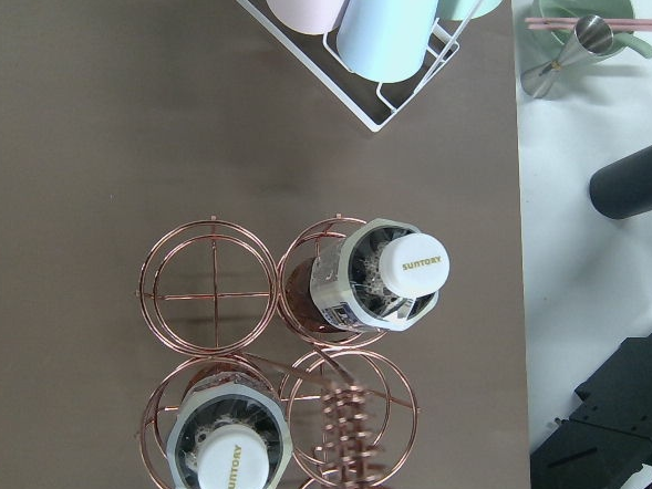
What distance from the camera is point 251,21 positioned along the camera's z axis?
513 millimetres

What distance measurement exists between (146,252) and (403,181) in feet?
0.824

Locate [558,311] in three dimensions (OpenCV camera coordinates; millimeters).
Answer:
(278, 80, 617)

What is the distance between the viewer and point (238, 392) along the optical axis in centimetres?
28.7

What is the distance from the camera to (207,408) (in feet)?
0.922

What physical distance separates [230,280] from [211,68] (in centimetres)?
20.7

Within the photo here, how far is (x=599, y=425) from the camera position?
0.511 metres

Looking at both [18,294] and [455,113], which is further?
[455,113]

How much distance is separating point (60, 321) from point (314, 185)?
0.832 ft

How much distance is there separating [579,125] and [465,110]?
9.04 inches

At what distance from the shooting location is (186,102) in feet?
1.596

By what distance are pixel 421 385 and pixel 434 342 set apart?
0.042 m

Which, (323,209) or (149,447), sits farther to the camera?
(323,209)

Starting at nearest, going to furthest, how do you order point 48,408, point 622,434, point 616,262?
point 48,408 < point 622,434 < point 616,262

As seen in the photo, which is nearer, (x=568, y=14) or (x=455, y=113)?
(x=455, y=113)

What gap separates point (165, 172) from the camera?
1.546 ft

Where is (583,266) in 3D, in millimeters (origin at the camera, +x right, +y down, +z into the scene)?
(317, 27, 635)

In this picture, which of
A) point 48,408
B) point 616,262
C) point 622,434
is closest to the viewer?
point 48,408

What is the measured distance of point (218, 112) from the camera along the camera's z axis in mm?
490

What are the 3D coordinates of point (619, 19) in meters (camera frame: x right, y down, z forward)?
(0.360, -0.276, 0.634)

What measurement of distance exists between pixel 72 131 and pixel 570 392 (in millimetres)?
597

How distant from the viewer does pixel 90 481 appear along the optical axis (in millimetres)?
415

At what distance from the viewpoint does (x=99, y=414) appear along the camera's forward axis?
0.425m
